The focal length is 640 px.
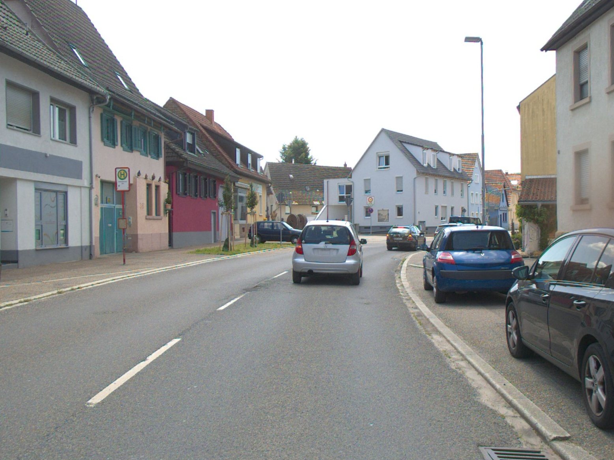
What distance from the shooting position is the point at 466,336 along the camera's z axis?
8685 millimetres

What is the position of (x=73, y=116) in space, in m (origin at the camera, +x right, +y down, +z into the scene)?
(-8.32, -3.87, 23.08)

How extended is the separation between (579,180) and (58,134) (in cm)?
1733

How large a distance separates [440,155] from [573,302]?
74.3 metres

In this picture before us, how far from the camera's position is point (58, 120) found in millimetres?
22986

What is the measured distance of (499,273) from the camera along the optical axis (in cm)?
1139

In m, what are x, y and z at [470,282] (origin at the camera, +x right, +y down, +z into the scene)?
(3.05, 0.94, 11.74)

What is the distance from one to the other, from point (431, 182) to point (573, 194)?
5342cm

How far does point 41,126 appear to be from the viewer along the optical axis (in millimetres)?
20684

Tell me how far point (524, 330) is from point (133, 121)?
2492 centimetres

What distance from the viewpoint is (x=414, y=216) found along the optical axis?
68933 mm

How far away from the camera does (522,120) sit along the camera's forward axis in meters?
30.5

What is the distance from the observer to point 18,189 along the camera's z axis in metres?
19.5

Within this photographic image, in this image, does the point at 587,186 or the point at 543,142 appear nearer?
the point at 587,186

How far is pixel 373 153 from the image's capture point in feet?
238

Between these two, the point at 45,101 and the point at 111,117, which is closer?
the point at 45,101

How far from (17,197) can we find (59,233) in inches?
114

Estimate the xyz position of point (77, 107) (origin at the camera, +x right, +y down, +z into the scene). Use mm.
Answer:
(-8229, -4210, 23213)

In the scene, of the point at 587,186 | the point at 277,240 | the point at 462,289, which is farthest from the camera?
the point at 277,240

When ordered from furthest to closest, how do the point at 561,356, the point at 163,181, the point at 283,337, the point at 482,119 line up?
the point at 163,181 → the point at 482,119 → the point at 283,337 → the point at 561,356

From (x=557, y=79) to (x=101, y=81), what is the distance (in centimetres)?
1832

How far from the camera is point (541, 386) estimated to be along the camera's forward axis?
6012 mm

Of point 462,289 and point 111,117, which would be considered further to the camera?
point 111,117
